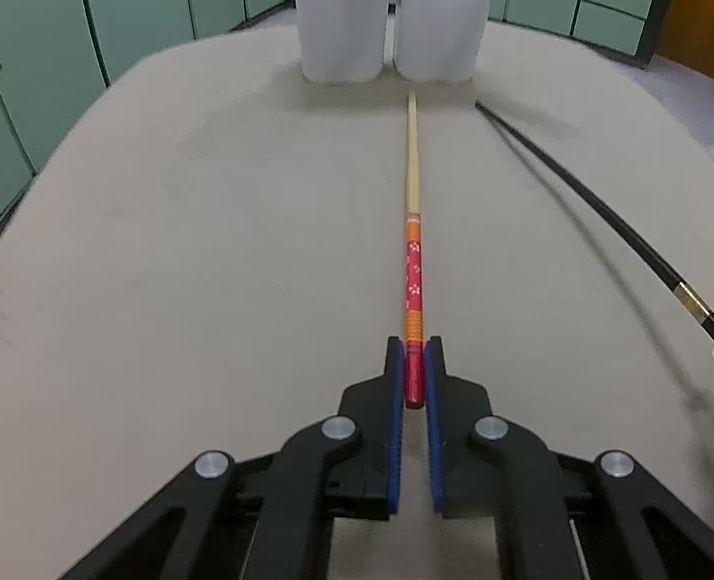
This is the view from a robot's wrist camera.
Q1. Guess how far the beige oval table at (179, 249) is from the lens. Report lengths in cm. Roughly is fine. Return JSON.
A1. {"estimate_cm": 19}

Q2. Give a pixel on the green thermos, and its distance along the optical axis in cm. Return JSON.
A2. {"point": null, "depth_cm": null}

Q3. is the spot at (230, 316) nearer to camera compared to the spot at (124, 114)
Return JSON.
A3. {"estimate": true}

